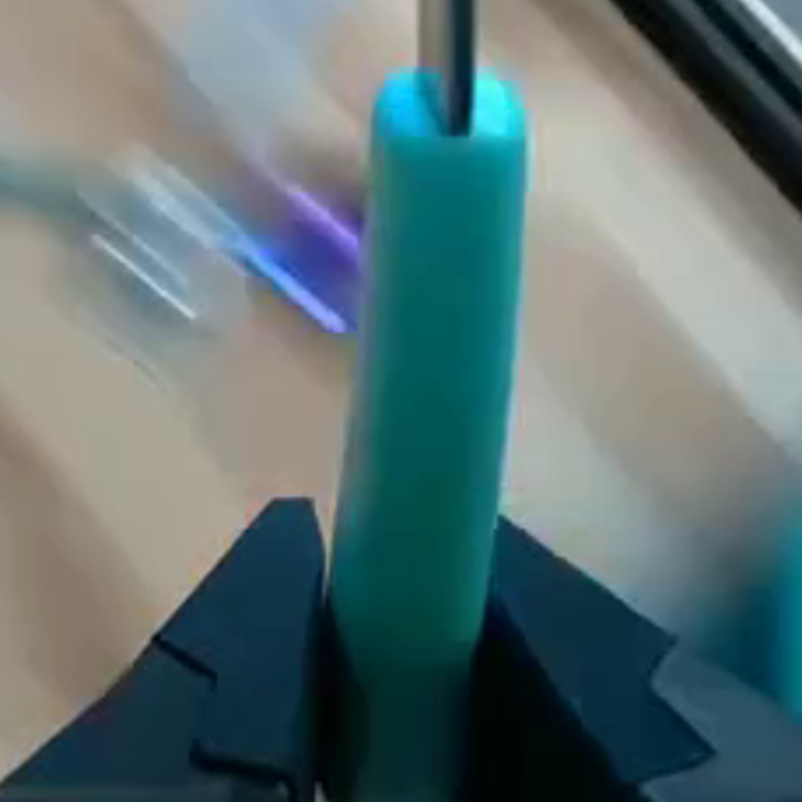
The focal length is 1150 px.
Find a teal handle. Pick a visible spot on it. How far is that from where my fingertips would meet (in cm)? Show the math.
Where the fingertips would meet: pixel (408, 565), depth ≈ 10.9 cm
Teal handle: pixel (446, 218), depth ≈ 7.0 cm
Ahead = object depth − fingertip depth = 7.0 − 10.9 = -3.9 cm
Right of the fingertips ≈ -0.1 cm
Down from the fingertips ≈ -2.8 cm
Total distance = √(ahead² + right² + down²) = √((-3.9)² + (-0.1)² + (-2.8)²) = 4.8 cm
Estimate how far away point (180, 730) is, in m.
0.06
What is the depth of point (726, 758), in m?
0.06
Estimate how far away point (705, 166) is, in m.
0.34
